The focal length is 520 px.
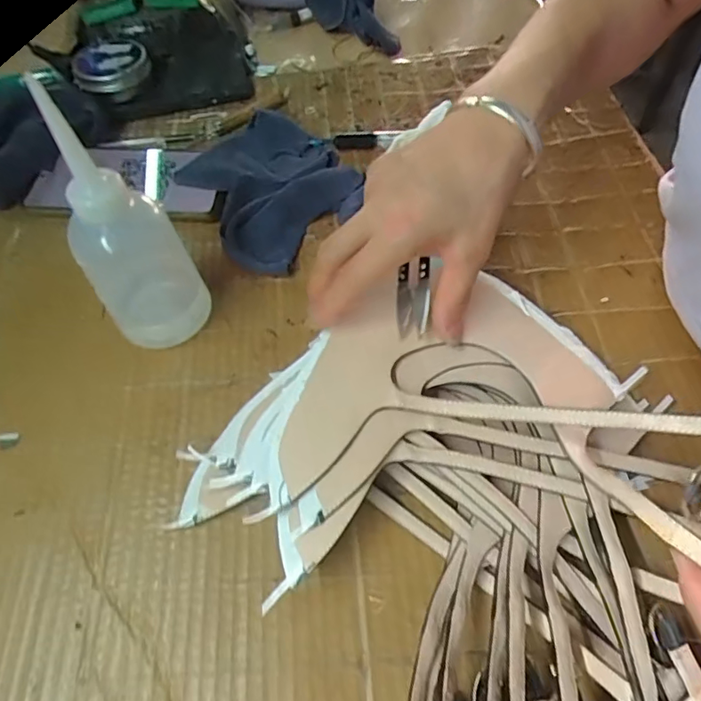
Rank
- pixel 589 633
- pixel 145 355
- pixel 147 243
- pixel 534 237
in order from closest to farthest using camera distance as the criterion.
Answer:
pixel 589 633
pixel 147 243
pixel 145 355
pixel 534 237

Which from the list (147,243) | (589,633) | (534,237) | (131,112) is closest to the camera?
(589,633)

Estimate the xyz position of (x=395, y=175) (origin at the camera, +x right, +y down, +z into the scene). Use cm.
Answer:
(2.5, -9.6, 28.7)

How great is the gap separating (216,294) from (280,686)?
0.249 metres

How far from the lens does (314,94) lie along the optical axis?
1.634 feet

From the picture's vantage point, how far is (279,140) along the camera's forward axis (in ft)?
1.457

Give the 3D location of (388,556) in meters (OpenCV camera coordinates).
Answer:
(0.021, 0.113, 0.288)

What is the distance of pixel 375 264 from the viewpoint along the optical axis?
29.1cm

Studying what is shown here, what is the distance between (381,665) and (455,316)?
0.625 ft

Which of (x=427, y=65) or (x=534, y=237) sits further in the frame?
(x=427, y=65)

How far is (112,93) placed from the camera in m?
0.475

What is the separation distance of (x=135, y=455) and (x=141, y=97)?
344 mm

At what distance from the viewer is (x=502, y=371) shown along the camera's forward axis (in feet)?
1.054

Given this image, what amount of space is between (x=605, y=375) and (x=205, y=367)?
0.256 metres

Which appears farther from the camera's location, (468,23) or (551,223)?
(468,23)

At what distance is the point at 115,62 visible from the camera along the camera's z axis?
0.477 metres

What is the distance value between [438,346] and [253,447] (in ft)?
0.415

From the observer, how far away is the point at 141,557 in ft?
0.956

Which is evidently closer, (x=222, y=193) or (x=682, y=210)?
(x=682, y=210)

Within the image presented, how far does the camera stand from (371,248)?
0.290 m

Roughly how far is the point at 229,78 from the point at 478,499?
1.439 ft

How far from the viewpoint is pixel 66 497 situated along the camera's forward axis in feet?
1.021

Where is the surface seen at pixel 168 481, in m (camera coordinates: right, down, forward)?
(-0.109, 0.079, 0.315)
